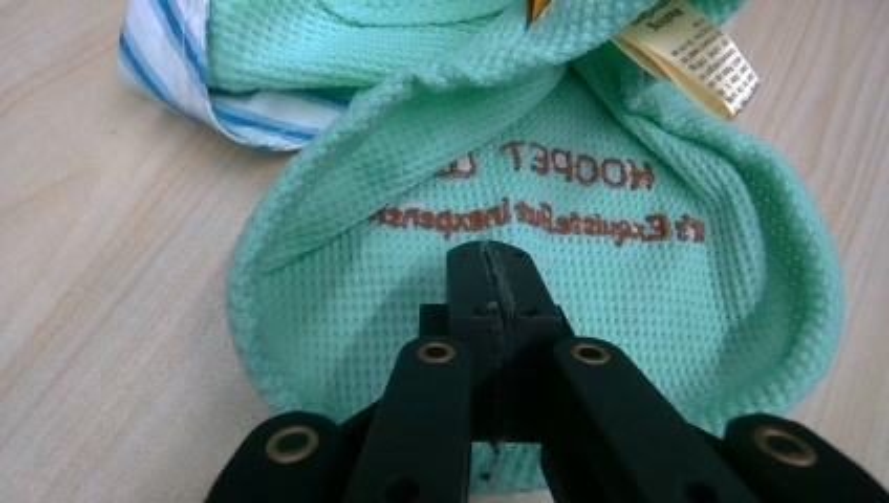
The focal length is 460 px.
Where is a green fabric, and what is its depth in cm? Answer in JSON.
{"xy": [674, 237], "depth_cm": 10.6}
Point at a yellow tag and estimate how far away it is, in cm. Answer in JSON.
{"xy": [671, 40], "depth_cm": 10.1}
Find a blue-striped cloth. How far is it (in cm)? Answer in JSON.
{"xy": [269, 120], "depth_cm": 10.1}
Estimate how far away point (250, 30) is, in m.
0.097
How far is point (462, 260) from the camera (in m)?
0.093
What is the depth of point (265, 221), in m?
0.089
